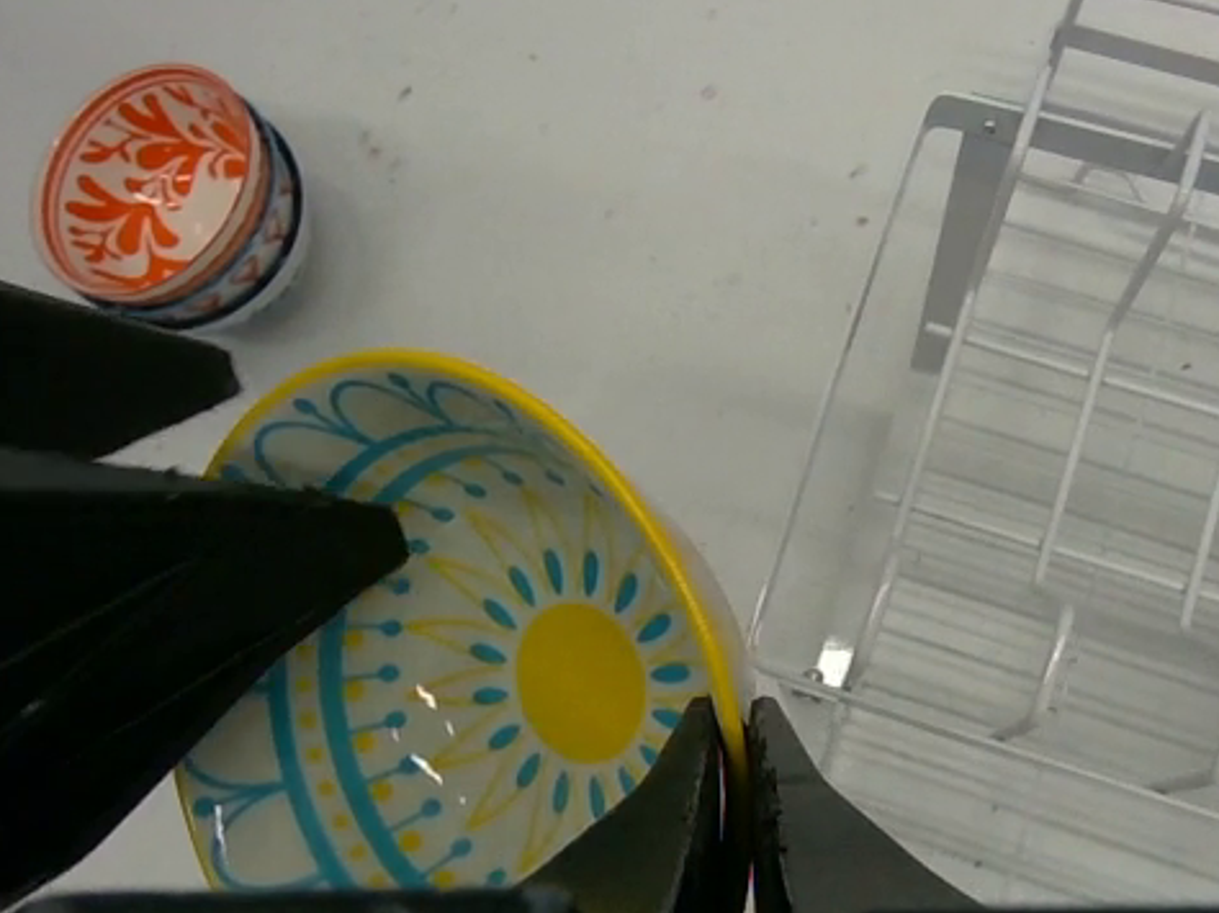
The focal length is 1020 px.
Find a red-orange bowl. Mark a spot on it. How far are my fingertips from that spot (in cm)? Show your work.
Where the fingertips would meet: pixel (738, 701), depth ≈ 14.9 cm
Red-orange bowl: pixel (163, 176), depth ≈ 49.1 cm
Forward = object depth − fingertip depth = 49.1 − 14.9 = 34.2 cm
Right of the fingertips ≈ -28.6 cm
Down from the fingertips ≈ -21.6 cm
Total distance = √(forward² + right² + down²) = √(34.2² + (-28.6)² + (-21.6)²) = 49.5 cm
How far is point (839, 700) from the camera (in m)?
0.47
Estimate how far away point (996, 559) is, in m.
0.48
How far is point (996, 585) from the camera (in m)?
0.48
